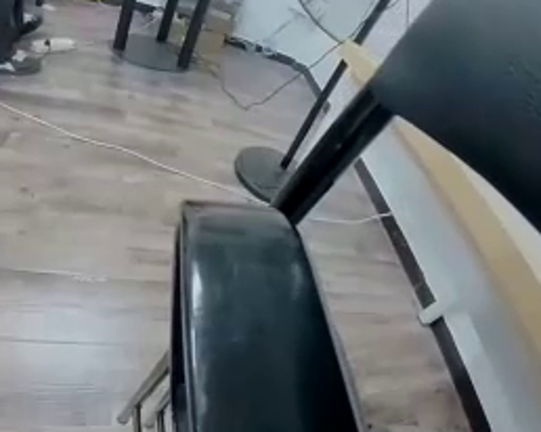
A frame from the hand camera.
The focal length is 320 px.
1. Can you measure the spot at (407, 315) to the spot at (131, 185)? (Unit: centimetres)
126.7 cm
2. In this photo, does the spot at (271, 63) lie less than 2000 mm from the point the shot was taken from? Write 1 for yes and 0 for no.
0
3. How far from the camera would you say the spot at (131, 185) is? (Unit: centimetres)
115.3 cm
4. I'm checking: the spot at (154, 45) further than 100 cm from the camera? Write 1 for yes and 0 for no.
1
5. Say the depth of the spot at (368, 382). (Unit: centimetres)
94.9 cm
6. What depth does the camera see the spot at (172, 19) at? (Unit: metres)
2.181 m
